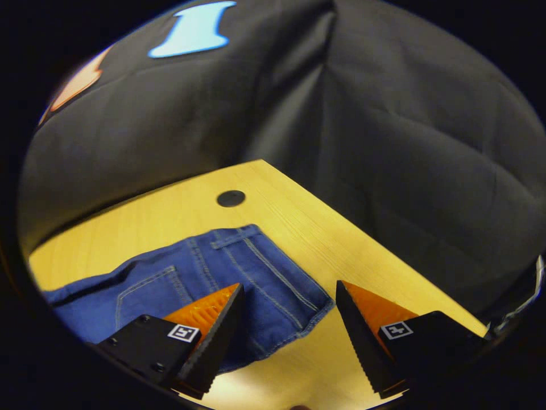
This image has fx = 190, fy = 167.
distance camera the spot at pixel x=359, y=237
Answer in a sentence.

I'd say 10.4 in.

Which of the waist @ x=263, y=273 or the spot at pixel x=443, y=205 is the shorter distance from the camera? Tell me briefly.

The waist @ x=263, y=273, I think.

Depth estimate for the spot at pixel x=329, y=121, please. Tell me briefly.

Looks like 21.5 in.

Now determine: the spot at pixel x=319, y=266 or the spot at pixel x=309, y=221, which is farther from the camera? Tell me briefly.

The spot at pixel x=309, y=221.

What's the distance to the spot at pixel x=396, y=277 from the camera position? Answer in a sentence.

The camera is 7.7 in from the spot at pixel x=396, y=277.

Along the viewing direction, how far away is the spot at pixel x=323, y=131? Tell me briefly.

22.8 in from the camera.

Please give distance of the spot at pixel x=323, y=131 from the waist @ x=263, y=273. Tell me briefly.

Roughly 22.6 in.

